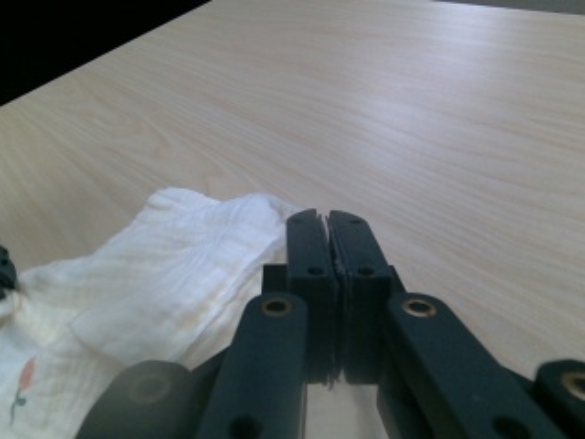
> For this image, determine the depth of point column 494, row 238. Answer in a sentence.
Looking through the camera, point column 494, row 238 is about 21.6 centimeters away.
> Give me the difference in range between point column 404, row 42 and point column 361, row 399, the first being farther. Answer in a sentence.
Compared with point column 361, row 399, point column 404, row 42 is farther from the lens by 22.4 centimeters.
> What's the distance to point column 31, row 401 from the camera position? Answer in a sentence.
The camera sees point column 31, row 401 at a depth of 18.8 centimeters.
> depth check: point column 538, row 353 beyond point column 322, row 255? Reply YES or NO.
YES
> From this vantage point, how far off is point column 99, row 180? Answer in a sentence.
The depth at point column 99, row 180 is 32.8 centimeters.
